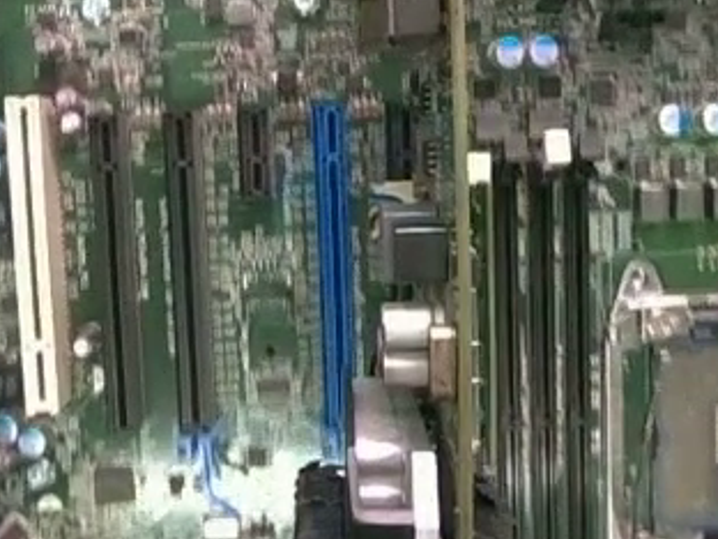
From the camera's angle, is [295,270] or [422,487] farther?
[295,270]

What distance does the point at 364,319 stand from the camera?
25.9 cm

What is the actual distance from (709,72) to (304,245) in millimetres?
125

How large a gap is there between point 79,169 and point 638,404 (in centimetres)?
17.4

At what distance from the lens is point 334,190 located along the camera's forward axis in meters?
0.25

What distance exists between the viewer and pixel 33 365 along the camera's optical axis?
0.807 ft

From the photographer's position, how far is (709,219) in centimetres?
26.0

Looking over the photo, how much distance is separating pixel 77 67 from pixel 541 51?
0.421 ft

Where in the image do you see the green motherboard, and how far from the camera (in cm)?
(233, 254), 25.7 cm

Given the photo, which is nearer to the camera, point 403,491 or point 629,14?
point 403,491

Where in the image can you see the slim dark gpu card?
(422, 254)

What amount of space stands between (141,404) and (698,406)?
16.1cm

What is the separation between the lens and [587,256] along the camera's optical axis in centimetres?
25.6

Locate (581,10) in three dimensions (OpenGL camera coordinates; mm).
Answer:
(62, 73, -251)

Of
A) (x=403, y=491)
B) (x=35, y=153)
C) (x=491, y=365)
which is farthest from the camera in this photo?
(x=491, y=365)

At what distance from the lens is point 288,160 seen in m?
0.25

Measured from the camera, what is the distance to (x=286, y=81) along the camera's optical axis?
249 mm

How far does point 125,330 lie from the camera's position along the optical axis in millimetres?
254

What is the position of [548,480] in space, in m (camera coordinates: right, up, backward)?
(0.055, -0.061, -0.267)
